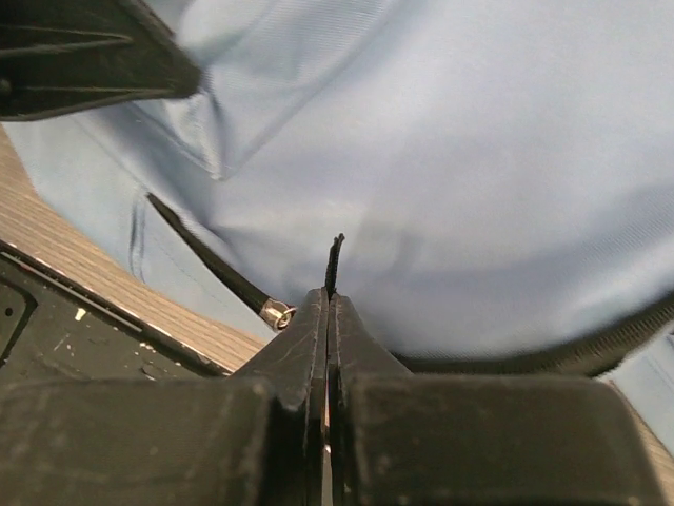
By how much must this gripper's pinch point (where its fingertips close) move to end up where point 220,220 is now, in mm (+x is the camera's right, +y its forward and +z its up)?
(-53, 67, 33)

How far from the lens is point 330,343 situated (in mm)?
102

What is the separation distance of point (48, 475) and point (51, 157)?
0.289 meters

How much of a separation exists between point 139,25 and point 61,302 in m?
0.232

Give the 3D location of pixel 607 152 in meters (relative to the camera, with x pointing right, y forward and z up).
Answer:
(0.114, 0.191, 0.043)

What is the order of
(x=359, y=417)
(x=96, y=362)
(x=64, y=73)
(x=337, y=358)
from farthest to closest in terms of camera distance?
1. (x=96, y=362)
2. (x=64, y=73)
3. (x=337, y=358)
4. (x=359, y=417)

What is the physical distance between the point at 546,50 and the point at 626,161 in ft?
0.198

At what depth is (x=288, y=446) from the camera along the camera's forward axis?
48 mm

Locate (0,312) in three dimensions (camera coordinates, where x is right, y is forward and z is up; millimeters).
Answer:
(-238, 318, -42)

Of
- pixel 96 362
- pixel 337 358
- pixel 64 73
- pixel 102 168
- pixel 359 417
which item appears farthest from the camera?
pixel 96 362

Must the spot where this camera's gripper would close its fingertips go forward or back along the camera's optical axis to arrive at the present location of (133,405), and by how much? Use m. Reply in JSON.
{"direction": "back", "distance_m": 0.116}

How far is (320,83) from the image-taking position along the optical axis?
0.211 meters

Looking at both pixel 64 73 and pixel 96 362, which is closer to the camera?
pixel 64 73

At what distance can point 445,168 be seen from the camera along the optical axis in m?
0.199

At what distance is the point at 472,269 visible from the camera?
19.3cm

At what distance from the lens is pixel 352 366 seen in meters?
0.087

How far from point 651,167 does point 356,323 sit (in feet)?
0.512

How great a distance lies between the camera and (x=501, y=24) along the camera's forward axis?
21.0 centimetres

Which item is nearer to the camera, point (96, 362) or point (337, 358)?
point (337, 358)

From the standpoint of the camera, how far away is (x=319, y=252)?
0.676 ft

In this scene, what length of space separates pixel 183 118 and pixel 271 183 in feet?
0.172

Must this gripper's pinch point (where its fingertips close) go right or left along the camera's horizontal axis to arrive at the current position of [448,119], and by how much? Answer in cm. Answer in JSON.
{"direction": "right", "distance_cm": 5.2}

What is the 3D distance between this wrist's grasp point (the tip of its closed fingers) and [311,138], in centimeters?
9.4

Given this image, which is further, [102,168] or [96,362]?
[96,362]

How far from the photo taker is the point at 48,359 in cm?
31.8

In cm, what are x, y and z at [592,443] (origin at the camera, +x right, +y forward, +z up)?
(1.8, 3.2, -1.3)
